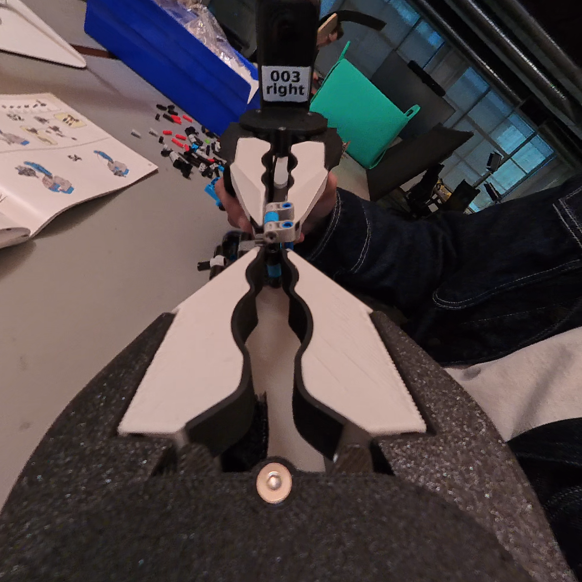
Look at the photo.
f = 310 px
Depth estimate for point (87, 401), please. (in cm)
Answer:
The camera is 6.8cm from point (87, 401).
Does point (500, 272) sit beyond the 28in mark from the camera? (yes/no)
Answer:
No.
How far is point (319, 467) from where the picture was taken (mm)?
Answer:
Approximately 228mm.
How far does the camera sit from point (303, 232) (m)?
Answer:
Maybe 0.342m.
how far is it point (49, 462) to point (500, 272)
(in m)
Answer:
I get 0.379m.
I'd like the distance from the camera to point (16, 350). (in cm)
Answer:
About 15.6cm.
